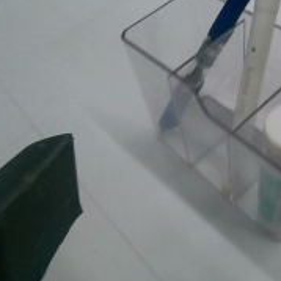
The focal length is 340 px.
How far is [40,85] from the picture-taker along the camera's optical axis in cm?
34.4

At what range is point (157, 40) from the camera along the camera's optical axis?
0.212m

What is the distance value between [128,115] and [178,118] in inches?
3.84

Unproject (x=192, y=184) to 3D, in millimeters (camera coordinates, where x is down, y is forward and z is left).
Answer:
(32, 244, -38)

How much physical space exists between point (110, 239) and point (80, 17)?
10.38 inches

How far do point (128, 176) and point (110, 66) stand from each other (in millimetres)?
126

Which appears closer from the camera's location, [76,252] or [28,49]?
[76,252]

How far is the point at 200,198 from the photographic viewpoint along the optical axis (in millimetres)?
236

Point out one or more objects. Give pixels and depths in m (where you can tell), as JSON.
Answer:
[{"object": "white pen", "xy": [259, 30]}, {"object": "blue pen", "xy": [212, 38], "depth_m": 0.196}]

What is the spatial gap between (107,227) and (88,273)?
32mm

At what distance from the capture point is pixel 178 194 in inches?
9.56

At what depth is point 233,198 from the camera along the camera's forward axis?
0.720 feet

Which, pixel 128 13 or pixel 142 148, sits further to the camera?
pixel 128 13

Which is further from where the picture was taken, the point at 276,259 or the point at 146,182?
the point at 146,182

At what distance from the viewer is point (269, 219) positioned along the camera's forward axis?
0.189m

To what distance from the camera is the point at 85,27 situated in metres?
0.383

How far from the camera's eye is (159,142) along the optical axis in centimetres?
27.2

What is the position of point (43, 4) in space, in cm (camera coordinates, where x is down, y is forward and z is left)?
(-16.6, 42.7, 11.6)
